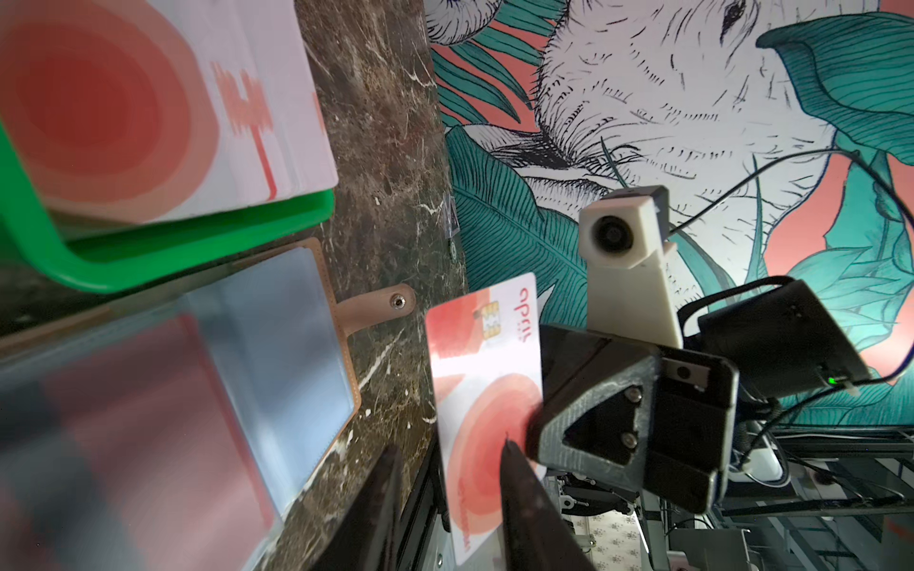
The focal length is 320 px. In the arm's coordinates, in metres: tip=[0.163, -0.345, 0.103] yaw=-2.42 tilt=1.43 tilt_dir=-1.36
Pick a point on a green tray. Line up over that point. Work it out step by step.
Green tray: pixel (198, 236)
Where the gripper would land: (448, 458)
Gap right in the image ~ -0.059 m
Gap up in the image ~ 0.045 m
Image right, in the arm's axes = (cos(yaw), sin(yaw)) = (cos(-2.42), sin(-2.42)) = (-0.751, -0.661)
Image up, in the arm's axes = (-sin(yaw), cos(yaw)) = (0.661, -0.751)
Move = gap right * image right + gap up * image up = -0.059 * (-0.751, -0.661) + 0.045 * (0.661, -0.751) = (0.074, 0.005) m
Target = tip + move = (0.163, -0.345) + (0.074, 0.005) = (0.237, -0.340) m
Distance to move = sqrt(0.074**2 + 0.005**2) = 0.074 m
Lined up already (within 0.02 m)? 0.074 >= 0.02, so no
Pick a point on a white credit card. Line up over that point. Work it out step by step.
White credit card: pixel (481, 396)
Where the gripper would land: (448, 458)
Gap right in the image ~ 0.001 m
Gap up in the image ~ 0.016 m
Image right, in the arm's axes = (cos(yaw), sin(yaw)) = (cos(-2.42), sin(-2.42)) = (-0.751, -0.661)
Image up, in the arm's axes = (-sin(yaw), cos(yaw)) = (0.661, -0.751)
Move = gap right * image right + gap up * image up = 0.001 * (-0.751, -0.661) + 0.016 * (0.661, -0.751) = (0.010, -0.013) m
Target = tip + move = (0.163, -0.345) + (0.010, -0.013) = (0.173, -0.358) m
Distance to move = sqrt(0.010**2 + (-0.013)**2) = 0.016 m
Lined up already (within 0.02 m)? 0.016 < 0.02, so yes
